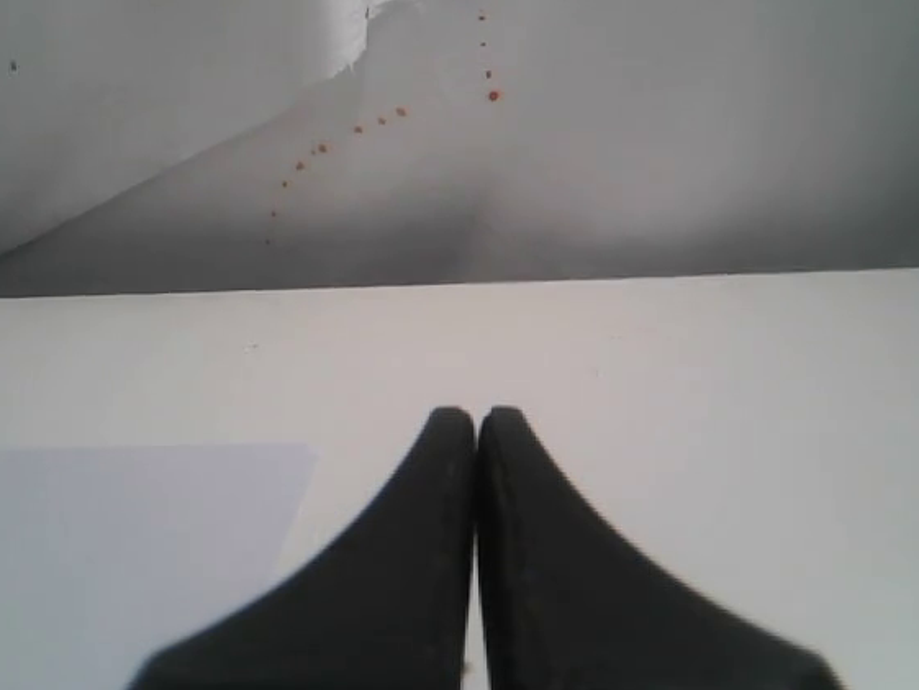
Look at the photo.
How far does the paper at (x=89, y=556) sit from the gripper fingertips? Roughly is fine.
17 inches.
